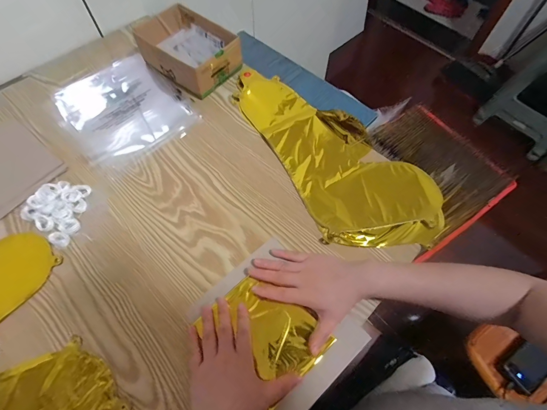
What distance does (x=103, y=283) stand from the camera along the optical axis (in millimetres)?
432

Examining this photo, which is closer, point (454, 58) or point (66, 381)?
point (66, 381)

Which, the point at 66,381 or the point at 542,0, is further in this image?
the point at 542,0

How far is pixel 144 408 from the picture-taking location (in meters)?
0.36

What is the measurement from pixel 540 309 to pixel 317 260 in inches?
10.27

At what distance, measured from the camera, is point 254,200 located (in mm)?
496

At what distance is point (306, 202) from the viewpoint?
49.2 centimetres

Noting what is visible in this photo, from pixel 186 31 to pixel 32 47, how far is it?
0.33 meters

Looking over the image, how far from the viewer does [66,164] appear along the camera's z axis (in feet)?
1.74

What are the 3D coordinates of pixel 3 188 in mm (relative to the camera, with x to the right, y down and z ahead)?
(-464, -28, 512)

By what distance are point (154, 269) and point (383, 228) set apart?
0.36 meters

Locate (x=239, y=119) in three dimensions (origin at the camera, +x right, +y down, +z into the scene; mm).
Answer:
(-66, -166, 583)

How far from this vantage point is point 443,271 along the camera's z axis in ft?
1.28

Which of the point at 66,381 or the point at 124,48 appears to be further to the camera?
the point at 124,48

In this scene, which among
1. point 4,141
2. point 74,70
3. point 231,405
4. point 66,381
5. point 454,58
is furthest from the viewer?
point 454,58

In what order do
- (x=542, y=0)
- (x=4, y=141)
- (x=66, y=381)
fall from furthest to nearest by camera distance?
(x=542, y=0), (x=4, y=141), (x=66, y=381)

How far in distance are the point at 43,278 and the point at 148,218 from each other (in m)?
0.17

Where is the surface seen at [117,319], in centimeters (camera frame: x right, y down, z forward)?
(-21.3, 15.6, 40.8)

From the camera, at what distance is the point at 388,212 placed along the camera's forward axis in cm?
48.7

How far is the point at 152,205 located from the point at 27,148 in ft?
0.93

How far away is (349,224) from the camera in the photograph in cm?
47.7

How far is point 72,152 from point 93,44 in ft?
1.11

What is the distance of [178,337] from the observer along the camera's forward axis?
39.8 centimetres
